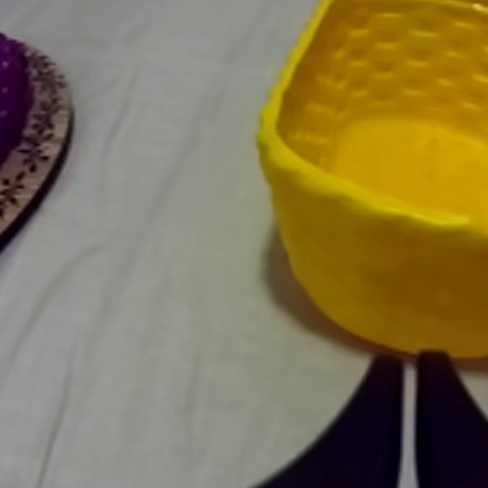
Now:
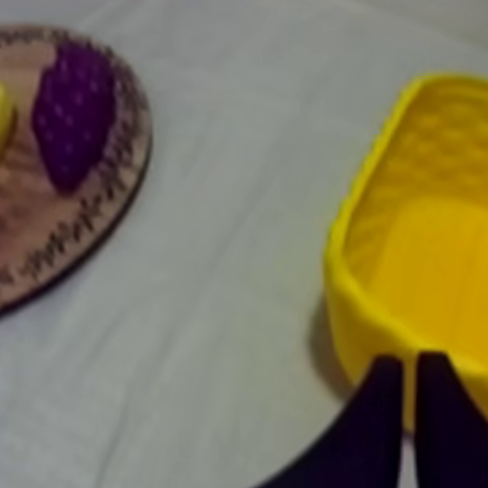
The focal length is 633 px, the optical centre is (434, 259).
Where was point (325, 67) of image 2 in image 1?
[244, 26]
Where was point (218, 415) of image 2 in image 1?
[172, 369]
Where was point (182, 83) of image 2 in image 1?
[100, 62]
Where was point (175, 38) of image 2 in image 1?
[89, 26]
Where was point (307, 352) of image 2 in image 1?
[263, 288]
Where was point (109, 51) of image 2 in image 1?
[22, 44]
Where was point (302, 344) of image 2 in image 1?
[256, 281]
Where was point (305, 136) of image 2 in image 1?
[233, 88]
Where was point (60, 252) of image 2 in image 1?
out of view
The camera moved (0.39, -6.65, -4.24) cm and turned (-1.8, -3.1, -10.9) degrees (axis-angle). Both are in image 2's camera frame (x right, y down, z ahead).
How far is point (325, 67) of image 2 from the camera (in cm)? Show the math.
In image 1: (244, 26)
Lens distortion: too large to triangulate
Depth by eye ≈ 53.0 cm
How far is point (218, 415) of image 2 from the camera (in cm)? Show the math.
In image 1: (172, 369)
Lens distortion: too large to triangulate
Depth by eye ≈ 32.9 cm
